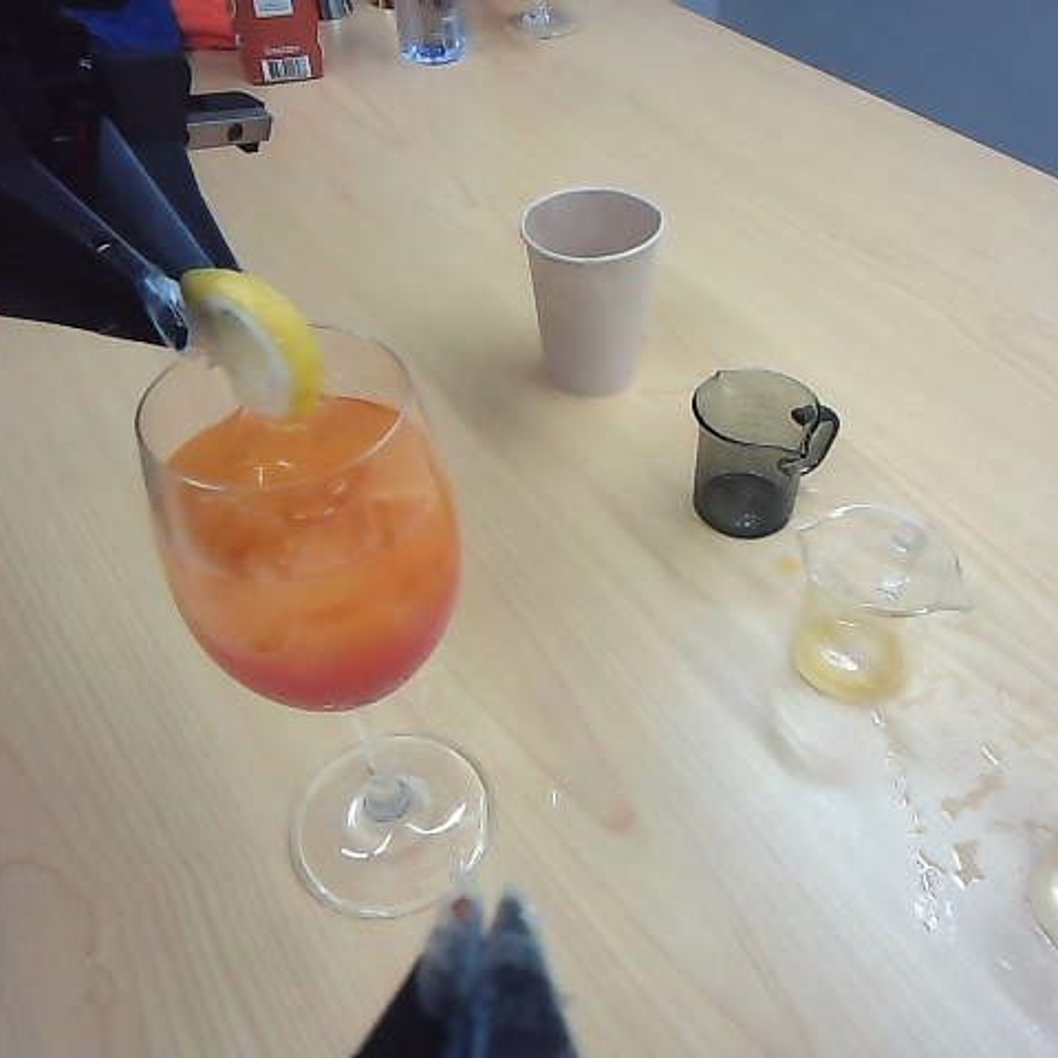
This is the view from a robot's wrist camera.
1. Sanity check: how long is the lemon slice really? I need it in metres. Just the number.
0.042
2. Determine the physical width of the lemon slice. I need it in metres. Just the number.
0.024
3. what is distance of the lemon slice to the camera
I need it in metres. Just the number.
0.247
